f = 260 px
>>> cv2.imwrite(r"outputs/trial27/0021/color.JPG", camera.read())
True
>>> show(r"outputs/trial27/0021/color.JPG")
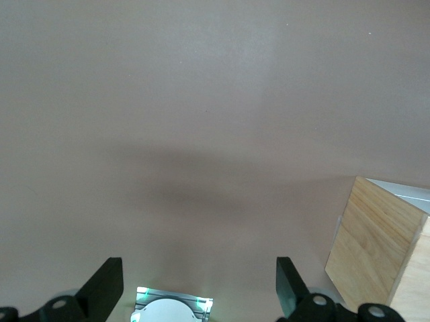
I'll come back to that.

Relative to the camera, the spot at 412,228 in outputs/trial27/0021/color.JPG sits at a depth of 42.8 cm.
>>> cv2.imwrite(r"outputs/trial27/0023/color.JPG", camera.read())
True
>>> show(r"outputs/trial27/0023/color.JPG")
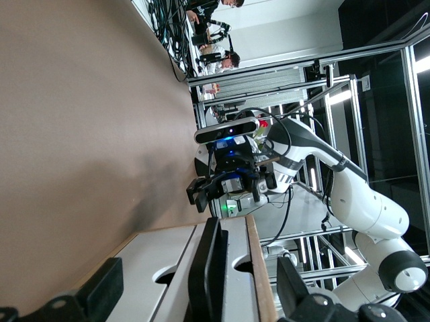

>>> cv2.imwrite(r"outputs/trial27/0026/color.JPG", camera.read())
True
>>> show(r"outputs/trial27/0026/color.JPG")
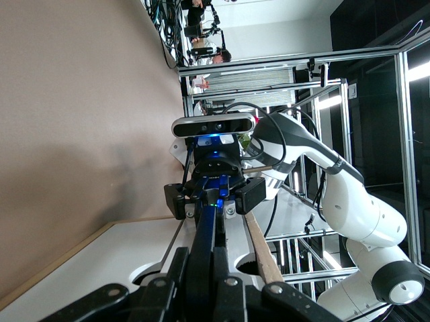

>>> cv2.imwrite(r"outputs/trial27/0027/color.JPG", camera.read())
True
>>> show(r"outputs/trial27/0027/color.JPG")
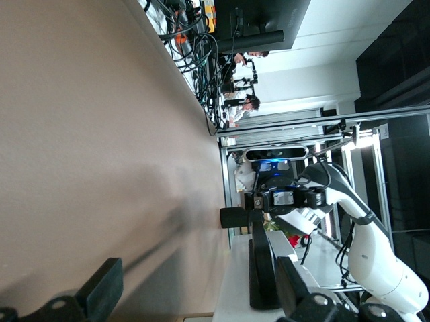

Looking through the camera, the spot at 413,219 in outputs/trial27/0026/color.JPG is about 137.5 cm away.
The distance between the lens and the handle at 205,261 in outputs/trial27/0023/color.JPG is 19.9 cm.
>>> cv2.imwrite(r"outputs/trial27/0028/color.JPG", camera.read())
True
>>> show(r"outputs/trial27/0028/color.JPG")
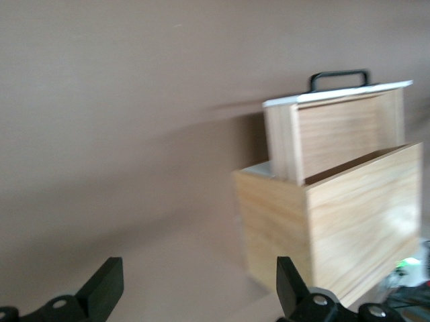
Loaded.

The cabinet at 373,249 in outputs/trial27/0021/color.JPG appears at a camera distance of 50.8 cm.
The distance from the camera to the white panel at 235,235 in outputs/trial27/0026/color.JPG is 27.9 cm.
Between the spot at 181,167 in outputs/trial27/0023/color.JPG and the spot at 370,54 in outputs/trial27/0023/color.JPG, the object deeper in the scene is the spot at 370,54 in outputs/trial27/0023/color.JPG.
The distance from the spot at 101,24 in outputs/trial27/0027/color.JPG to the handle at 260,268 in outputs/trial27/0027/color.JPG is 32.2 cm.
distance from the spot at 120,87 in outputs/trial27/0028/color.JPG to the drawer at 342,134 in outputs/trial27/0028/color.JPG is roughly 47.1 cm
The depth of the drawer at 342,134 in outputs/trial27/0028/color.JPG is 58.0 cm.
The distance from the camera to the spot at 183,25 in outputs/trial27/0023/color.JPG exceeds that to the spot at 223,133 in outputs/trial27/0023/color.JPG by 69.2 cm.
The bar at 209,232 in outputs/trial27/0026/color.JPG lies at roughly 16.9 cm from the camera.
